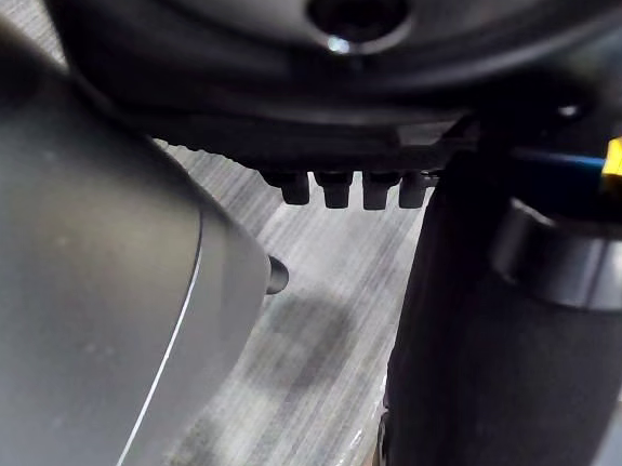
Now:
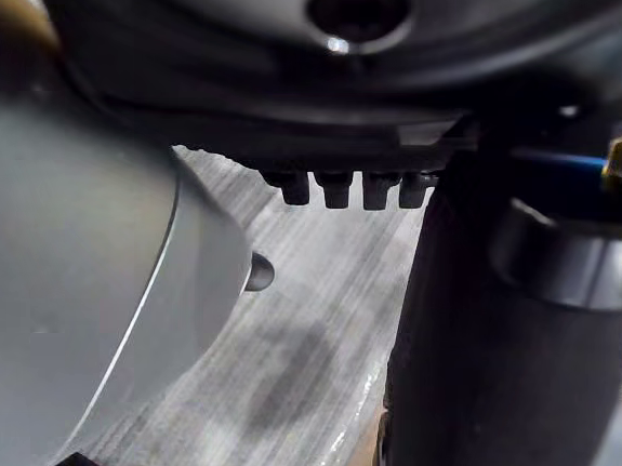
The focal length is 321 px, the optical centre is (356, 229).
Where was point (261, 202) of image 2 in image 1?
[273, 205]
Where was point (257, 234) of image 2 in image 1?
[271, 236]
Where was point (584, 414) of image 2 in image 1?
on the gripper
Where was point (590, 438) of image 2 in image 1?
on the gripper
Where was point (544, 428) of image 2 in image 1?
on the gripper
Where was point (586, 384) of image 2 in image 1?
on the gripper
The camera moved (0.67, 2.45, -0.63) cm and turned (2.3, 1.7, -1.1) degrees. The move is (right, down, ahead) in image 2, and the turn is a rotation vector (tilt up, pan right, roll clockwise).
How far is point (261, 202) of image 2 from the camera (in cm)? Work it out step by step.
Match in image 1: (273, 205)
Lens distortion: small
Corrected for the turn = (273, 205) rotated by (-2.3, -1.7, 1.1) degrees = (263, 216)
Parallax in y = 216 - 202 = 14 px
Pixels from centre = 216 - 229 = -13 px
Depth = (focal length × move down - pixels from centre × move ahead) / parallax = (321 × 2.45 - (-13) × (-0.63)) / 14 = (786.45 - 8.19) / 14 = 778.26 / 14 = 55.6 cm
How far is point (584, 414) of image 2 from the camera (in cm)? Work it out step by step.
Match in image 1: it moves with the camera, so can't triangulate
Depth ≈ 4.0 cm
